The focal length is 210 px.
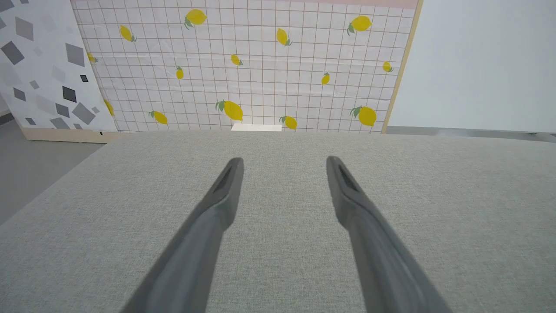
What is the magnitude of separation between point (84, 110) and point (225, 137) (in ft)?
3.197

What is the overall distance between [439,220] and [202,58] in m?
0.879

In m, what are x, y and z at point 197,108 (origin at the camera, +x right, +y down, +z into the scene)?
(-0.347, -0.180, 0.944)

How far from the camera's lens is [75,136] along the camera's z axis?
104.5 centimetres

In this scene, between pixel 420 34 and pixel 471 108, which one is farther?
pixel 471 108

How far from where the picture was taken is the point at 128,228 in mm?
228

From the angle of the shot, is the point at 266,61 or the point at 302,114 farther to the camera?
the point at 302,114

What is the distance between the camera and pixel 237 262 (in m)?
0.196

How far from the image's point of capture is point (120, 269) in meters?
0.189

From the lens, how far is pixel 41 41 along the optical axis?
0.808 meters

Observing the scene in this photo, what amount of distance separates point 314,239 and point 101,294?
194mm

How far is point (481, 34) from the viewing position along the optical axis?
89.9cm

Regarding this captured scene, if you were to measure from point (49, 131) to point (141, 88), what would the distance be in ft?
2.042

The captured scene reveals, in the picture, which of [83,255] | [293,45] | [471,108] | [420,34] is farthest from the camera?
[471,108]

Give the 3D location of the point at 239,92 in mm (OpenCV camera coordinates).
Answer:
(-156, -238, 900)

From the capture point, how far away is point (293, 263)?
19.6 centimetres

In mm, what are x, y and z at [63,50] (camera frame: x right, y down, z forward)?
(-869, -401, 824)

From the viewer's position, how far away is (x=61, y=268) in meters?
0.188

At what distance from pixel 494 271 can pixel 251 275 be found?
227 mm

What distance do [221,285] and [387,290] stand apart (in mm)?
168

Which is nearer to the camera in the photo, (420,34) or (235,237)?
(235,237)

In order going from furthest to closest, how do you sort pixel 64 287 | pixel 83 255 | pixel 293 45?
pixel 293 45
pixel 83 255
pixel 64 287

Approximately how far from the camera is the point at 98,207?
0.838 ft
